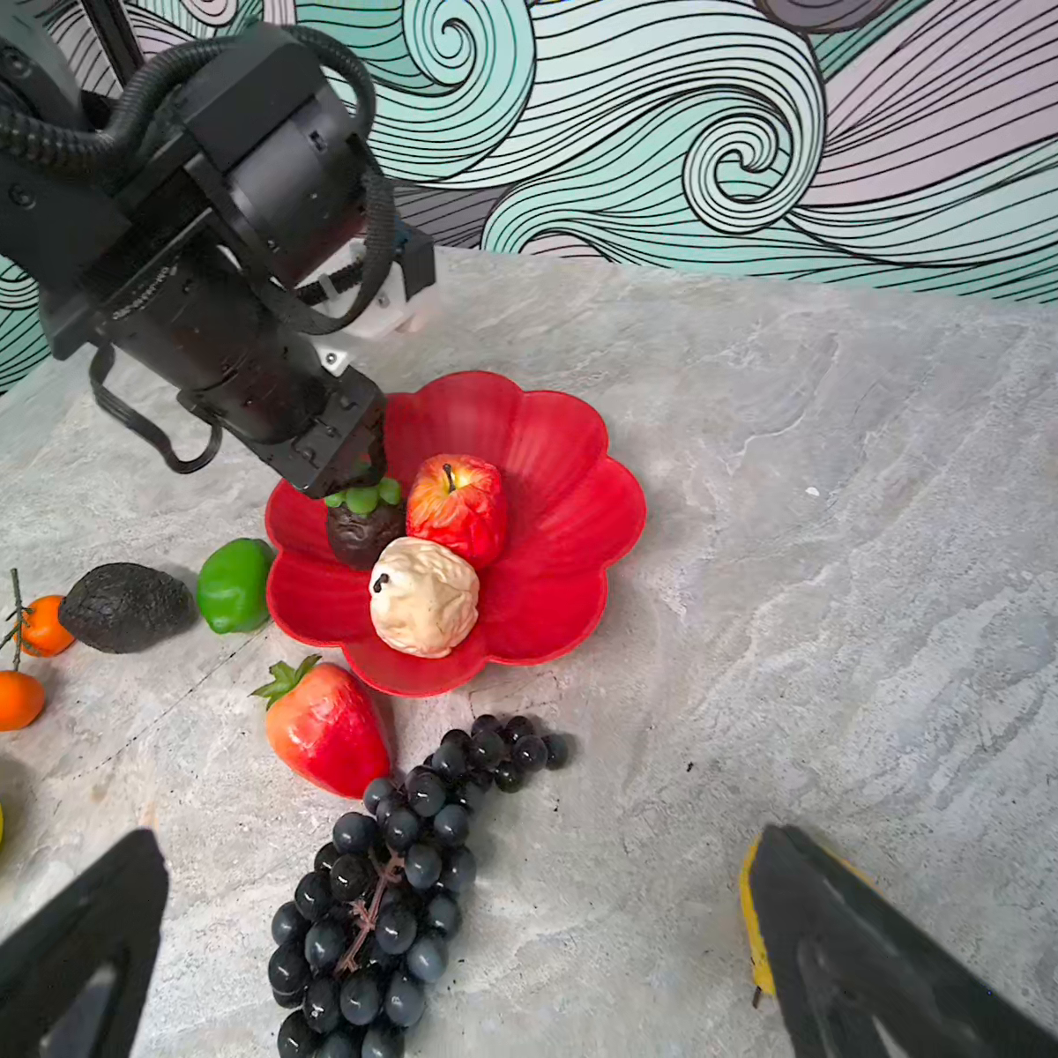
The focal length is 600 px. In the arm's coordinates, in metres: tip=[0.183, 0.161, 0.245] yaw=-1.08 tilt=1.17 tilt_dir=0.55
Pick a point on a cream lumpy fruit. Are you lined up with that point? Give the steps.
Cream lumpy fruit: pixel (426, 596)
Spot straight below the gripper: (525, 987)
Error right in the picture ≈ -0.036 m
Error up in the picture ≈ 0.160 m
Picture right, in the arm's axes = (cos(yaw), sin(yaw)) = (cos(-1.08), sin(-1.08)) = (0.471, -0.882)
Picture up, in the arm's axes = (-sin(yaw), cos(yaw)) = (0.882, 0.471)
Move = error right * picture right + error up * picture up = -0.036 * (0.471, -0.882) + 0.160 * (0.882, 0.471) = (0.124, 0.107) m
New position = tip + move = (0.183, 0.161) + (0.124, 0.107) = (0.307, 0.268) m
Distance to move = sqrt(0.124^2 + 0.107^2) = 0.164 m
Lined up (within 0.02 m)? 0.164 >= 0.02, so no
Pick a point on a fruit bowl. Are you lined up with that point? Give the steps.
Fruit bowl: pixel (558, 512)
Spot straight below the gripper: (525, 987)
Error right in the picture ≈ 0.047 m
Error up in the picture ≈ 0.257 m
Picture right, in the arm's axes = (cos(yaw), sin(yaw)) = (cos(-1.08), sin(-1.08)) = (0.471, -0.882)
Picture up, in the arm's axes = (-sin(yaw), cos(yaw)) = (0.882, 0.471)
Move = error right * picture right + error up * picture up = 0.047 * (0.471, -0.882) + 0.257 * (0.882, 0.471) = (0.249, 0.080) m
New position = tip + move = (0.183, 0.161) + (0.249, 0.080) = (0.432, 0.241) m
Distance to move = sqrt(0.249^2 + 0.080^2) = 0.262 m
Lined up (within 0.02 m)? 0.262 >= 0.02, so no
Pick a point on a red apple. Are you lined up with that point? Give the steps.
Red apple: pixel (458, 508)
Spot straight below the gripper: (525, 987)
Error right in the picture ≈ -0.018 m
Error up in the picture ≈ 0.223 m
Picture right, in the arm's axes = (cos(yaw), sin(yaw)) = (cos(-1.08), sin(-1.08)) = (0.471, -0.882)
Picture up, in the arm's axes = (-sin(yaw), cos(yaw)) = (0.882, 0.471)
Move = error right * picture right + error up * picture up = -0.018 * (0.471, -0.882) + 0.223 * (0.882, 0.471) = (0.188, 0.121) m
New position = tip + move = (0.183, 0.161) + (0.188, 0.121) = (0.371, 0.282) m
Distance to move = sqrt(0.188^2 + 0.121^2) = 0.224 m
Lined up (within 0.02 m)? 0.224 >= 0.02, so no
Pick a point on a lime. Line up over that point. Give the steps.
Lime: pixel (234, 587)
Spot straight below the gripper: (525, 987)
Error right in the picture ≈ -0.172 m
Error up in the picture ≈ 0.201 m
Picture right, in the arm's axes = (cos(yaw), sin(yaw)) = (cos(-1.08), sin(-1.08)) = (0.471, -0.882)
Picture up, in the arm's axes = (-sin(yaw), cos(yaw)) = (0.882, 0.471)
Move = error right * picture right + error up * picture up = -0.172 * (0.471, -0.882) + 0.201 * (0.882, 0.471) = (0.096, 0.246) m
New position = tip + move = (0.183, 0.161) + (0.096, 0.246) = (0.279, 0.407) m
Distance to move = sqrt(0.096^2 + 0.246^2) = 0.264 m
Lined up before moving (within 0.02 m)? 0.264 >= 0.02, so no
